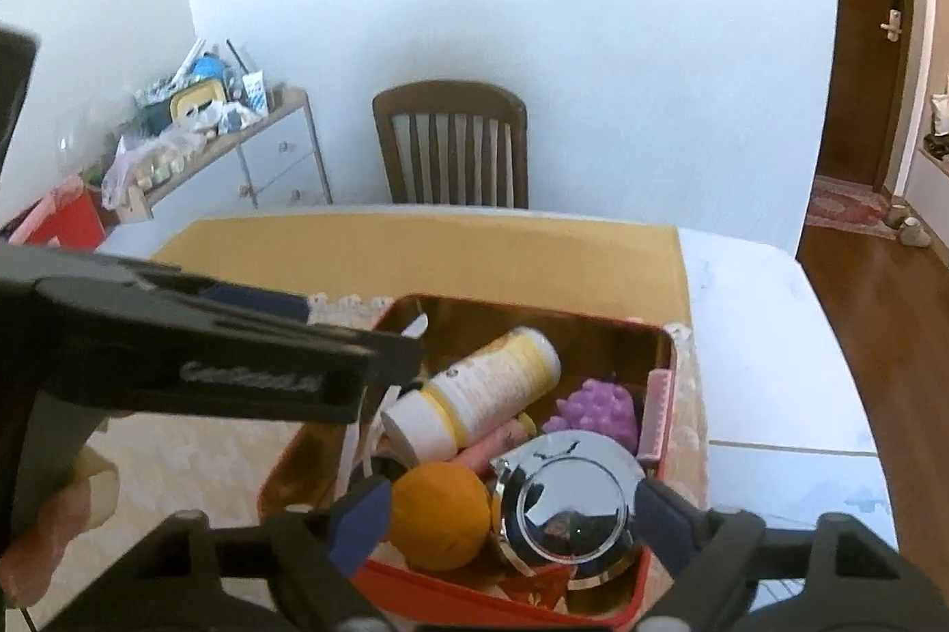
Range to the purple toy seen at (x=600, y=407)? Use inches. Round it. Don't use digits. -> ten inches
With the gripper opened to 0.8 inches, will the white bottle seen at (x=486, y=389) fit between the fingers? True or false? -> false
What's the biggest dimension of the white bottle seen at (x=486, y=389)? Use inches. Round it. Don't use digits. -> four inches
